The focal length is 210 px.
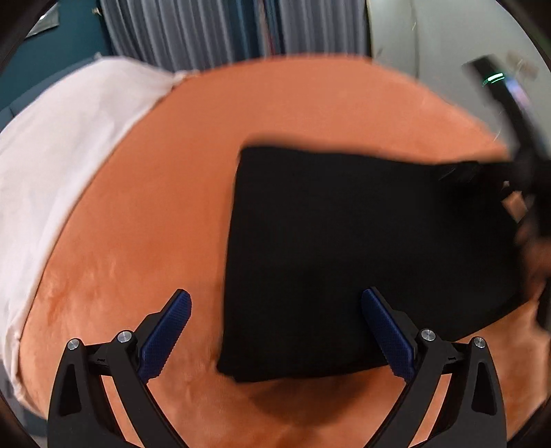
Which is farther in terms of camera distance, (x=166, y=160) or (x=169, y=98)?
(x=169, y=98)

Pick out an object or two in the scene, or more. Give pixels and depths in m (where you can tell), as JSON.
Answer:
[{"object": "white sheet", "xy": [52, 155]}, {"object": "black pants", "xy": [361, 247], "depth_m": 0.160}, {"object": "pale wall", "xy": [430, 34]}, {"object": "orange blanket", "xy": [155, 224], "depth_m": 0.240}]

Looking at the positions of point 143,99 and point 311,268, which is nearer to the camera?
point 311,268

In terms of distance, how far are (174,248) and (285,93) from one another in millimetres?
490

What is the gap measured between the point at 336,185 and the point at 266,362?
0.167 metres

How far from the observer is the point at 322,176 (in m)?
0.212

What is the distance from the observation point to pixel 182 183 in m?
0.284

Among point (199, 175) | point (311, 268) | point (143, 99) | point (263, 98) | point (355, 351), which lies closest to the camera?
point (355, 351)

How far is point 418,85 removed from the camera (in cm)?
54.8

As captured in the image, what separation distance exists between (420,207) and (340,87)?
1.667ft

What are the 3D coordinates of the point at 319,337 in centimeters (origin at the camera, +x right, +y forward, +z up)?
(2.7, 12.7, -6.9)

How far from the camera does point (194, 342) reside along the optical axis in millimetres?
149

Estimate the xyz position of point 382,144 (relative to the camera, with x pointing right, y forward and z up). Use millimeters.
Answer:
(165, 285, 139)

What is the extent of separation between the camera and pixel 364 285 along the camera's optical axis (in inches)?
5.66

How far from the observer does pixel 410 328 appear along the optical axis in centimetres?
7.4

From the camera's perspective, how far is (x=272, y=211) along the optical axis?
0.193 metres

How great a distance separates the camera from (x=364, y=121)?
33.8cm
